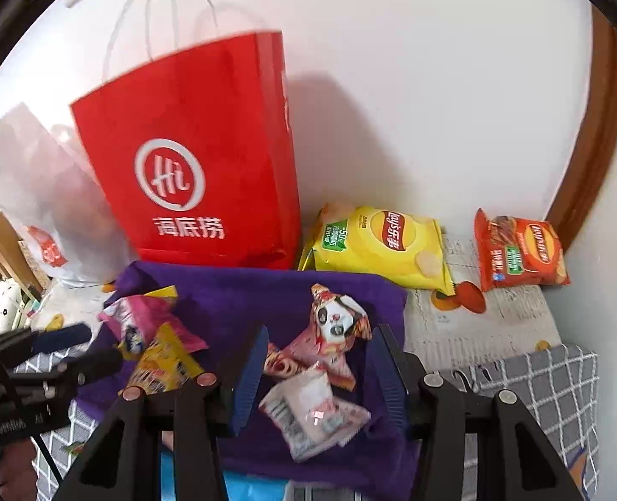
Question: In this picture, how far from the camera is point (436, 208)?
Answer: 361mm

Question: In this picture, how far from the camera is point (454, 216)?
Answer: 366mm

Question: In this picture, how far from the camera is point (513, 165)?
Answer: 293mm

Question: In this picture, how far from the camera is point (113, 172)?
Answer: 221mm

